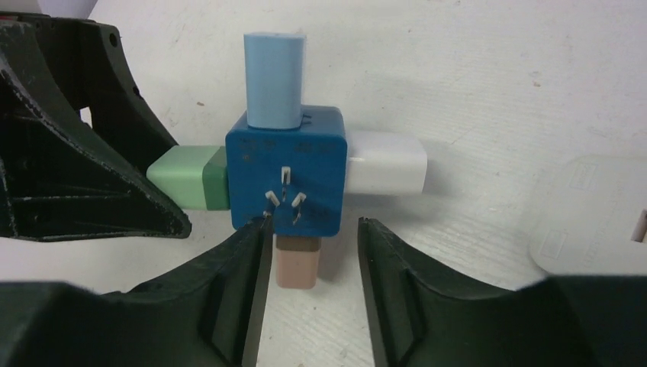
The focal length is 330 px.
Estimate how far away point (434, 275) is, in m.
0.081
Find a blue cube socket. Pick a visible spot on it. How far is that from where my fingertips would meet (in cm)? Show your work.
Where the fingertips would meet: at (314, 223), depth: about 14.9 cm
Blue cube socket: at (286, 164), depth: about 16.7 cm
Forward = object depth - fingertip depth = 16.7 - 14.9 = 1.8 cm
Right of the fingertips: about -1.4 cm
Down from the fingertips: about -2.7 cm
Straight-line distance = sqrt(forward^2 + right^2 + down^2) = sqrt(1.8^2 + (-1.4)^2 + (-2.7)^2) = 3.5 cm
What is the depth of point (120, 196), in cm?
16.8
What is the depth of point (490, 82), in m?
0.221
